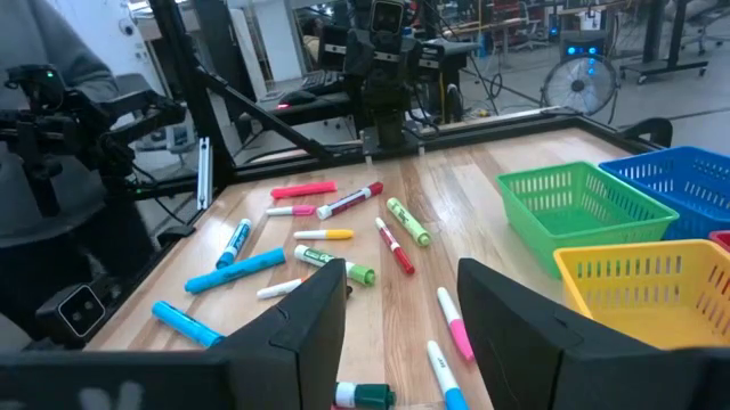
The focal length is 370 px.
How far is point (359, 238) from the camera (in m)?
0.486
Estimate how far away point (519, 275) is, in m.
0.366
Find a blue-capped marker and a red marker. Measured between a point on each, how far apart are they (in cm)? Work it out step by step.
Blue-capped marker: pixel (272, 257), depth: about 45.7 cm
Red marker: pixel (386, 235), depth: about 46.5 cm
Offset across the image: about 14.4 cm
Depth offset = 46.5 - 45.7 = 0.8 cm
Total distance = sqrt(offset across the image^2 + depth offset^2) = sqrt(14.4^2 + 0.8^2) = 14.4 cm
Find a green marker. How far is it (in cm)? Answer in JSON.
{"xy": [422, 237], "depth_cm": 44.1}
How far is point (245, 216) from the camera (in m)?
0.615
